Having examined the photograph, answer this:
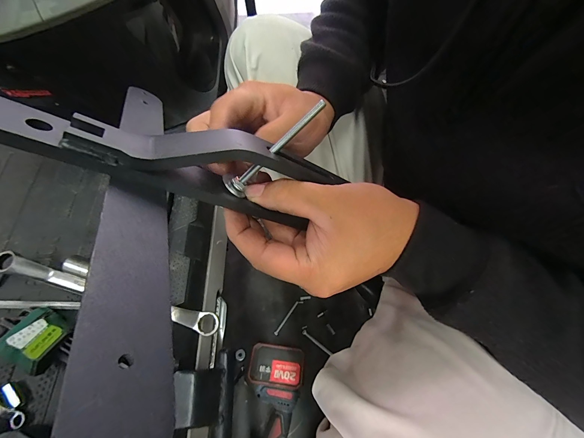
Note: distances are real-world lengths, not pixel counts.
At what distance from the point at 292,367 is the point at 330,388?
389mm

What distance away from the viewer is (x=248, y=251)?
189 mm

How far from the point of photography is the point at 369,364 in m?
0.227

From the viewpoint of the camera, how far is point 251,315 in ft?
2.204

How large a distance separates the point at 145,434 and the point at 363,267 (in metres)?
0.139

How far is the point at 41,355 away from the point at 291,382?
0.409 meters

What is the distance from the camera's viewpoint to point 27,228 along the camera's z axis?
14.06 inches

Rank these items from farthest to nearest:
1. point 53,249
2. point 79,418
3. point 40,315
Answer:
point 53,249
point 40,315
point 79,418

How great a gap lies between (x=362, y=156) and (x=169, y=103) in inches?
12.34

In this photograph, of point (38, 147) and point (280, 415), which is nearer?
point (38, 147)

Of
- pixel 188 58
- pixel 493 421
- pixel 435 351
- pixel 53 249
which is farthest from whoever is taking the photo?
pixel 188 58

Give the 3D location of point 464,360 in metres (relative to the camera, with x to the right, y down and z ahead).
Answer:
(0.122, 0.101, 0.195)

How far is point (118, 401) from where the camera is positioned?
0.270ft

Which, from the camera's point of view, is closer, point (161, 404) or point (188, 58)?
point (161, 404)

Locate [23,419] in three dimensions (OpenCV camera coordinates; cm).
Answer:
(-26.5, 19.8, 27.1)

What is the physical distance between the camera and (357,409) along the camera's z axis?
0.586 ft

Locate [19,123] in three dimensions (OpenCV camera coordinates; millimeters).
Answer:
(-132, -46, 133)

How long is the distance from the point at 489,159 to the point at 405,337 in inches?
6.16

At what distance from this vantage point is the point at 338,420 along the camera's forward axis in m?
0.177

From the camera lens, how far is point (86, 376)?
8.2 cm

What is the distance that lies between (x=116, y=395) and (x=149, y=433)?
15 mm

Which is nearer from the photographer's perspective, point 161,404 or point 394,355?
point 161,404

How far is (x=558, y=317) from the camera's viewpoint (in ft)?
0.573
